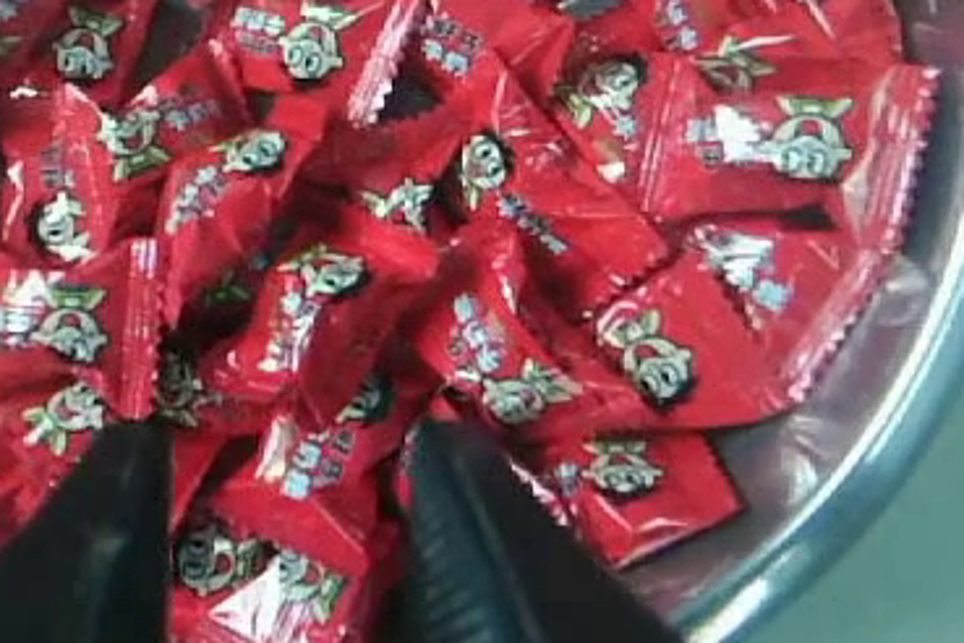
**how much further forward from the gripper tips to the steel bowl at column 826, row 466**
Roughly 2.5 inches.

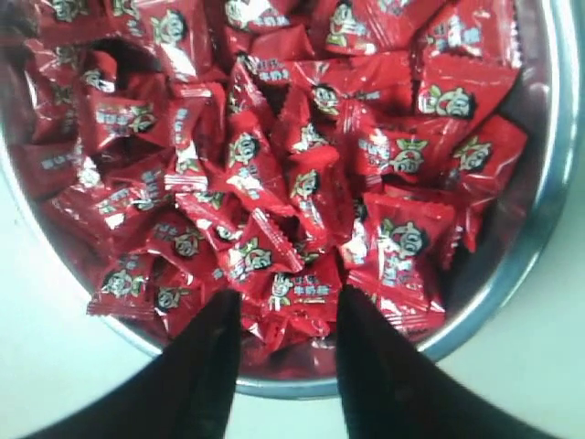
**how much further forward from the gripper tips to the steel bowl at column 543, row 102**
Roughly 1.3 inches.

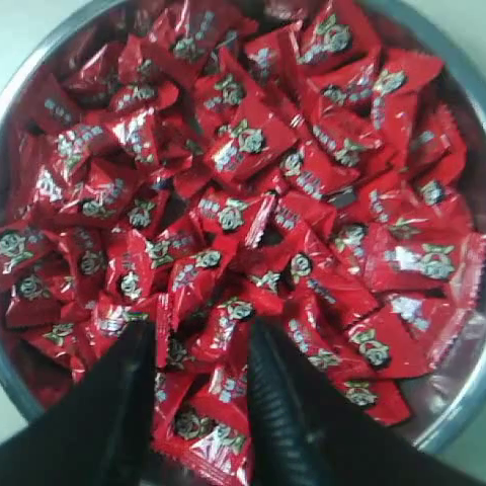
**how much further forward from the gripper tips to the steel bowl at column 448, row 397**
Roughly 1.8 inches.

